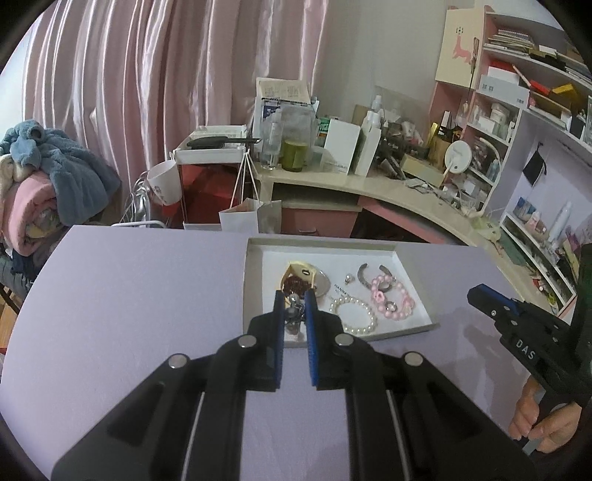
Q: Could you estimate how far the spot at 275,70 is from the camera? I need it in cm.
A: It's roughly 77.5 centimetres from the lens.
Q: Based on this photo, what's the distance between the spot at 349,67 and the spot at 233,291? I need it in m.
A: Straight line: 1.054 metres.
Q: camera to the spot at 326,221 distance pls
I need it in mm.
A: It's about 838 millimetres away.
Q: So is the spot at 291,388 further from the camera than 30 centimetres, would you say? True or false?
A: false
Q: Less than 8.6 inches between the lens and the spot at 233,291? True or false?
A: false
